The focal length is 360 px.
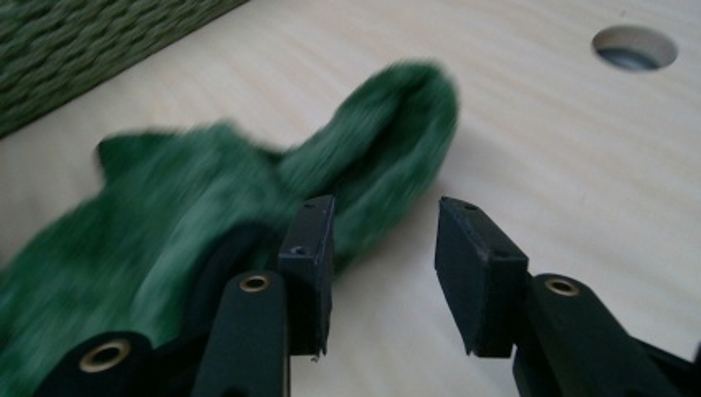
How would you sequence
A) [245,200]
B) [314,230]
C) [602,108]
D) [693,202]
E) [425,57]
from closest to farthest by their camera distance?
[314,230], [245,200], [693,202], [602,108], [425,57]

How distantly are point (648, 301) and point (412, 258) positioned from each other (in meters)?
0.106

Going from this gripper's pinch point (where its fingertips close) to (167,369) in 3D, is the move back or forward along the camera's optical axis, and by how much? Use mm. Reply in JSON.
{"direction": "back", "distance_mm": 53}

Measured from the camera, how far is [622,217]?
183 millimetres

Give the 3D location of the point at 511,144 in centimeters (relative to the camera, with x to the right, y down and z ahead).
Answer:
(9.7, -3.2, 21.6)

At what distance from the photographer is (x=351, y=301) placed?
0.588ft

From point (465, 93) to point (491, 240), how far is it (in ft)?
0.628

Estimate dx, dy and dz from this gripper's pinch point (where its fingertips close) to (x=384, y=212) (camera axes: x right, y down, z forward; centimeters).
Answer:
(0.7, 0.0, 5.4)

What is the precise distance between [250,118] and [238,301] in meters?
0.216

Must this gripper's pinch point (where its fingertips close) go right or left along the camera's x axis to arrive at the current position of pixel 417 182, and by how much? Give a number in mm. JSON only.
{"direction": "right", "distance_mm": 23}

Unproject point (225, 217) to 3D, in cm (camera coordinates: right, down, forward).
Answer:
(-4.7, 0.7, 13.7)

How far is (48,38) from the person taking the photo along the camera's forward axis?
0.879 ft

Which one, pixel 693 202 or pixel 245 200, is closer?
pixel 245 200

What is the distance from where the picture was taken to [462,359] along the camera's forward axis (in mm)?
159

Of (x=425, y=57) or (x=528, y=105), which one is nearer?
(x=528, y=105)

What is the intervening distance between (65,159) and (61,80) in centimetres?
7.3

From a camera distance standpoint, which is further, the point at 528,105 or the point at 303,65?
the point at 303,65

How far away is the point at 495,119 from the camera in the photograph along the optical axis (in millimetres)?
228

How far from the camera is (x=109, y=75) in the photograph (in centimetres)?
30.8

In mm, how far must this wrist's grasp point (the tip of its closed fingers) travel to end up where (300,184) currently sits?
70

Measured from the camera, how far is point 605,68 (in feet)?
0.780

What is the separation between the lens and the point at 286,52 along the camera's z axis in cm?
29.4

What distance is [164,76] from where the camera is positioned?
301 millimetres

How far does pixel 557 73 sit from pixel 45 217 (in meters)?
0.357

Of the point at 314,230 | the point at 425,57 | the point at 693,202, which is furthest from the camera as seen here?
the point at 425,57

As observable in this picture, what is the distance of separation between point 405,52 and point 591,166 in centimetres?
15.1

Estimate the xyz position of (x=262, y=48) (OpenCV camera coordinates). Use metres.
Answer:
(-0.074, -0.126, 0.302)
